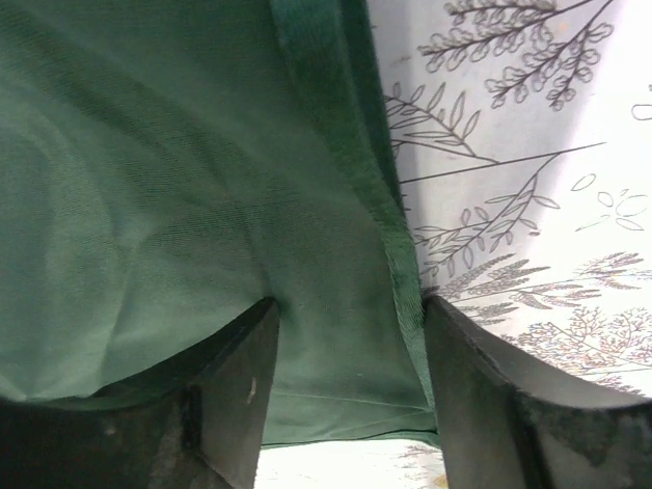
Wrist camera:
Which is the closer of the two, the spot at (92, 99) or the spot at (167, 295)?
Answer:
The spot at (92, 99).
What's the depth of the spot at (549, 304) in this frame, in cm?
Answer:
14.6 cm.
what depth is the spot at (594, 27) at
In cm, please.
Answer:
8.1 cm.
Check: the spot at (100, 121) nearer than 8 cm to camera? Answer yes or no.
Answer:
No.
